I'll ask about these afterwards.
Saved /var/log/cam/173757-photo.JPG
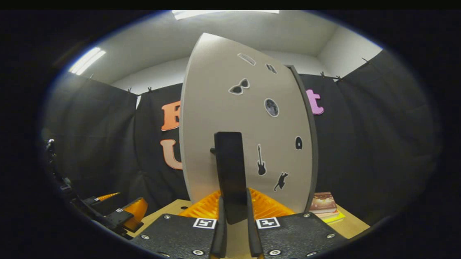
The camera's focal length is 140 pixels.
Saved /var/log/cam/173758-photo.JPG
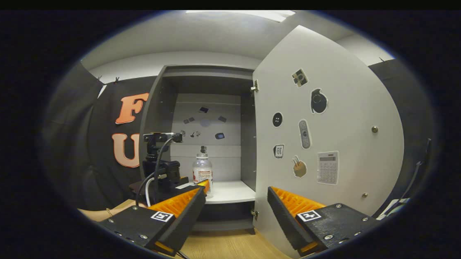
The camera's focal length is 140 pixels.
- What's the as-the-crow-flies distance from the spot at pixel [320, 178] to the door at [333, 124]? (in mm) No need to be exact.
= 94
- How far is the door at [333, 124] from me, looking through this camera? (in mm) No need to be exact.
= 142
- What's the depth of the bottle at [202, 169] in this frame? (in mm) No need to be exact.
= 407
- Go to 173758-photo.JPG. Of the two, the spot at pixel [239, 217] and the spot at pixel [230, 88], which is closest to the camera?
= spot at pixel [239, 217]
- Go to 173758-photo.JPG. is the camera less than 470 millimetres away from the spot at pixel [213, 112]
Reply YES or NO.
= NO
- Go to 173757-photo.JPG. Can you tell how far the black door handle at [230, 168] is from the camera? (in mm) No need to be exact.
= 124
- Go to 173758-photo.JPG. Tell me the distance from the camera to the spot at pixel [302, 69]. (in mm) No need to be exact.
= 207
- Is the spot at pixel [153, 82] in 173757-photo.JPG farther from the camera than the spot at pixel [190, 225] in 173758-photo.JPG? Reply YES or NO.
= YES
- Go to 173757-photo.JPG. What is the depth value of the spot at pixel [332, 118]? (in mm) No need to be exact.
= 754
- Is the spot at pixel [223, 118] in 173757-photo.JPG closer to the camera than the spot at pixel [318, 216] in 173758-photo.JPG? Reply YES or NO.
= NO
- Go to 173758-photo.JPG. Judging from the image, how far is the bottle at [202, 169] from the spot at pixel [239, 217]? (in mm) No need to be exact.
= 405
